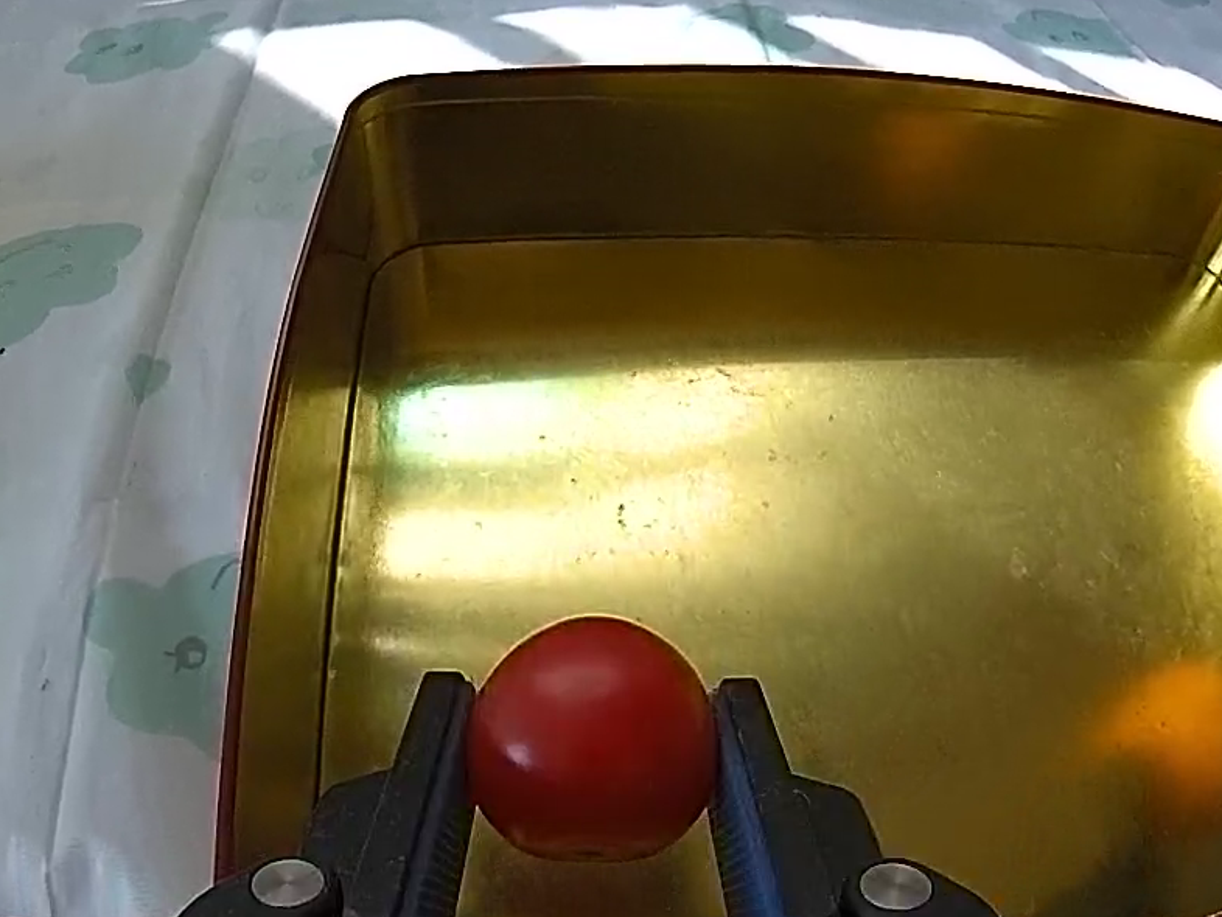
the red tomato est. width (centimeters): 2.8
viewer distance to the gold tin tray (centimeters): 19.9
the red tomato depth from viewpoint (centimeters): 10.0
